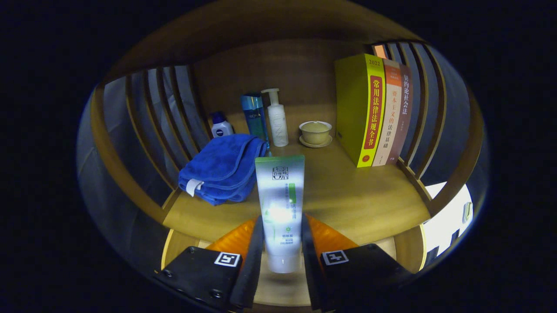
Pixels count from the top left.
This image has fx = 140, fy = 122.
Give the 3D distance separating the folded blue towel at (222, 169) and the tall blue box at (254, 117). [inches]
6.6 in
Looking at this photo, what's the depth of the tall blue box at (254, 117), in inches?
12.9 in
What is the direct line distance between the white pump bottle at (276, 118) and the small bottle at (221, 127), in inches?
6.4 in
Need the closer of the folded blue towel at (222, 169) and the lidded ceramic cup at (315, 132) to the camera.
the folded blue towel
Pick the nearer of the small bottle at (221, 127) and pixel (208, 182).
pixel (208, 182)
